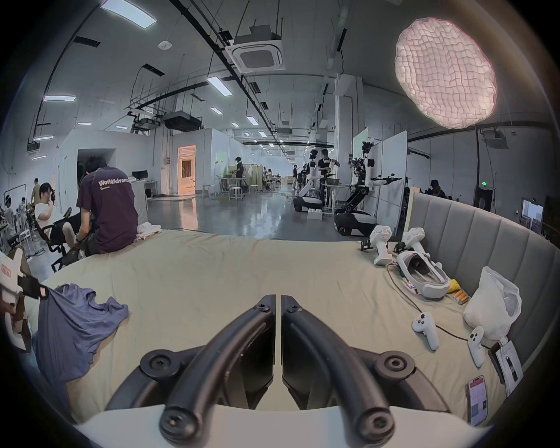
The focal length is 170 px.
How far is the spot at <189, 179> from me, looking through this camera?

261.8 in

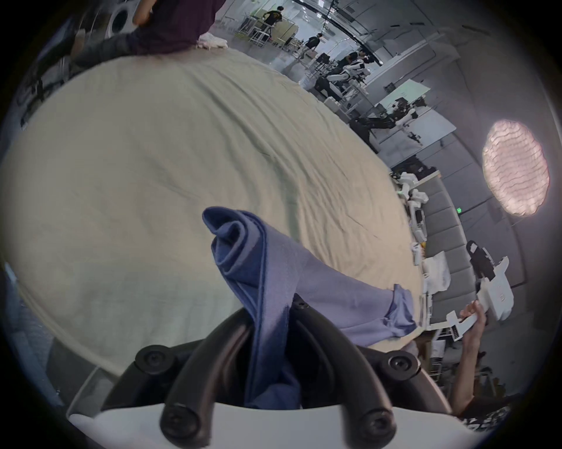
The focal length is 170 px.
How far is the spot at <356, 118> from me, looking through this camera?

89.7 in

